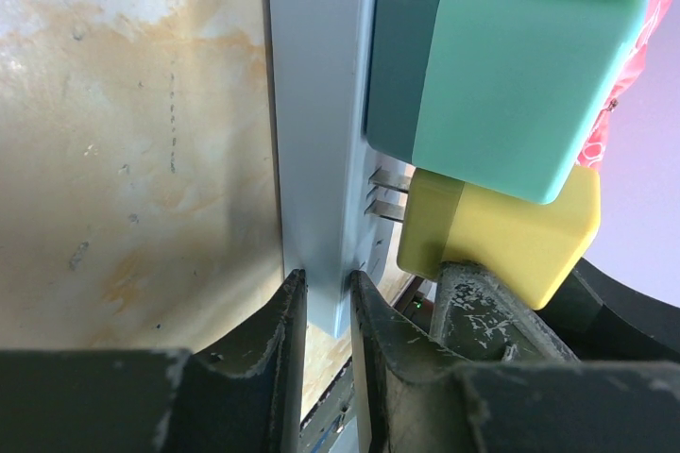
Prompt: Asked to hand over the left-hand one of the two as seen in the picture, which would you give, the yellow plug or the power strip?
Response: the power strip

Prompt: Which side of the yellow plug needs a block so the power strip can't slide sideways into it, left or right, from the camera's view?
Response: left

